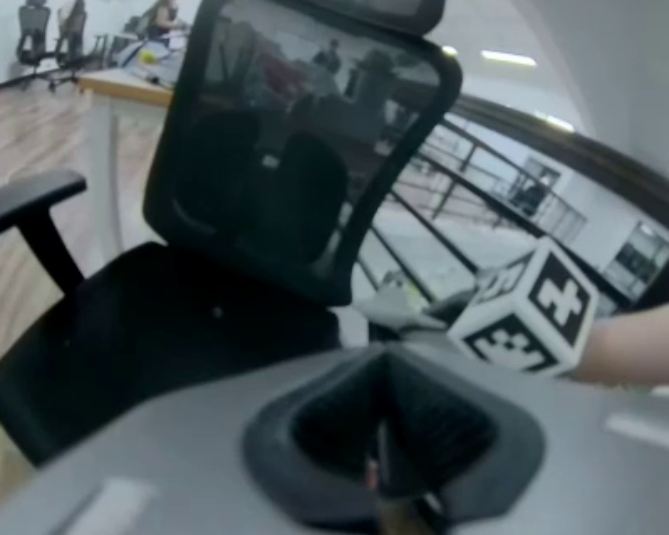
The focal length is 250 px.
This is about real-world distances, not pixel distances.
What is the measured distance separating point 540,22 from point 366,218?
244.8 cm

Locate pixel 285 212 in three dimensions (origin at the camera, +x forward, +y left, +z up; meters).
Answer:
(0.444, 0.088, 0.097)

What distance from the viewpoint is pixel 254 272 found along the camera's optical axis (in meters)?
0.527

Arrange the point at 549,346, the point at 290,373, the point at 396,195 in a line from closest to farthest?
the point at 290,373 < the point at 549,346 < the point at 396,195

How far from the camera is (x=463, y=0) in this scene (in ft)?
7.041

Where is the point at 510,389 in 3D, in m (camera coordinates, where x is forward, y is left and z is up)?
(0.065, -0.052, -0.041)

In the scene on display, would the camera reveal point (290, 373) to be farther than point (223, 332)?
No

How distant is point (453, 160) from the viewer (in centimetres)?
205.8

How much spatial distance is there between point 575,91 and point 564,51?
850 millimetres

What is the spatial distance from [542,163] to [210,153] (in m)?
5.321

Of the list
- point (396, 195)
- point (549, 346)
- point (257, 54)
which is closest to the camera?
point (549, 346)

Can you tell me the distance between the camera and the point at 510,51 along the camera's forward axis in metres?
2.642

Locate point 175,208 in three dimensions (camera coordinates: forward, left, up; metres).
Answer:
(0.456, 0.314, 0.103)

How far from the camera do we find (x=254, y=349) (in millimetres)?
438

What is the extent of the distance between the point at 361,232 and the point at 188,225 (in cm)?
34.0

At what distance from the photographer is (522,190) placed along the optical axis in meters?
3.165

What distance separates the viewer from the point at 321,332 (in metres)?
0.514

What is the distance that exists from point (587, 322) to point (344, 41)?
0.499 meters

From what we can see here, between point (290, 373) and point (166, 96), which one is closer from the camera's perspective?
point (290, 373)

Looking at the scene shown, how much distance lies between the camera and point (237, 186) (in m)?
0.430

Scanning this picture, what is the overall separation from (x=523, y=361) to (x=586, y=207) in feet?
19.156

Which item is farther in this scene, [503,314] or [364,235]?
[364,235]

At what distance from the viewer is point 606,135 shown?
204.9 cm
